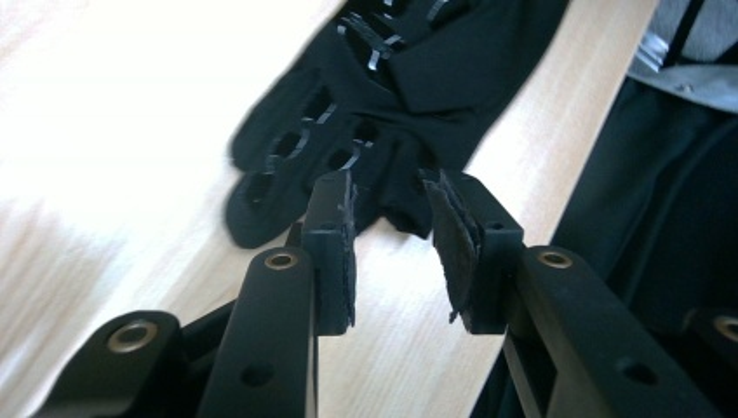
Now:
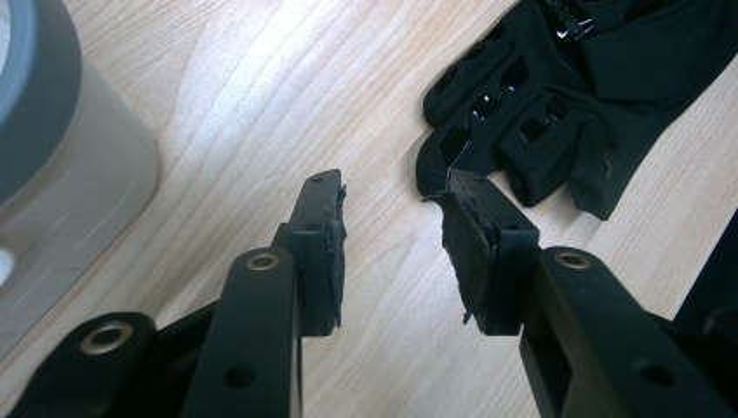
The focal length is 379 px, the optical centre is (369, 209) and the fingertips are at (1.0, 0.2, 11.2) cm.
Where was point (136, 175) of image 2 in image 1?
out of view
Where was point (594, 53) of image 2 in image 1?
[403, 68]
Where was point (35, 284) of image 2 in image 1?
out of view
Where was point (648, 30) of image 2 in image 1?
[457, 37]
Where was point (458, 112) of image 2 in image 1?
[259, 156]
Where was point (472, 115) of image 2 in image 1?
[272, 158]
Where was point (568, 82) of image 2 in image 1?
[376, 104]
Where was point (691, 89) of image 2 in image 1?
[507, 89]
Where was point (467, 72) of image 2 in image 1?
[269, 110]
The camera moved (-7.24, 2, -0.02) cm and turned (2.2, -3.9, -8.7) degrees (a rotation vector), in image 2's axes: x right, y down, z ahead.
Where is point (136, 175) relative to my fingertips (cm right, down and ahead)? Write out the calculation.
Match in image 1: out of view, so can't triangulate
Estimated depth ≈ 13.6 cm
Right of the camera = (x − centre x) × depth / focal length = (136 − 369) × 13.6 / 379 = -8.4 cm
Down from the camera = (y − centre y) × depth / focal length = (175 − 209) × 13.6 / 379 = -1.2 cm
From the fingertips = (right, down, depth) − fingertips = (-8.4, -1.2, 13.6) − (1.0, 0.2, 11.2) = (-9.4, -1.4, 2.4) cm
Between the fingers? no
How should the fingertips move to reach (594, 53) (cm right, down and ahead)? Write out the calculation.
Match in image 1: (403, 68)
Lens distortion: small
Corrected for the turn = (403, 68) rotated by (-2.2, 3.9, 8.7) degrees = (448, 92)
Shift in x = 448 − 594 = -146 px
Pixels from centre = 448 − 369 = 79 px
Depth = (focal length × move right − pixels from centre × move ahead) / shift = (379 × (-7.24) − 79 × (-0.02)) / (-146) = (-2743.96 − (-1.58)) / (-146) = -2742.38 / (-146) = 18.8 cm
Right of the camera ≈ 11.3 cm
Down from the camera ≈ -7.8 cm
From the fingertips = (right, down, depth) − fingertips = (11.3, -7.8, 18.8) − (1.0, 0.2, 11.2) = (10.3, -8.0, 7.6) cm
Between the fingers? no
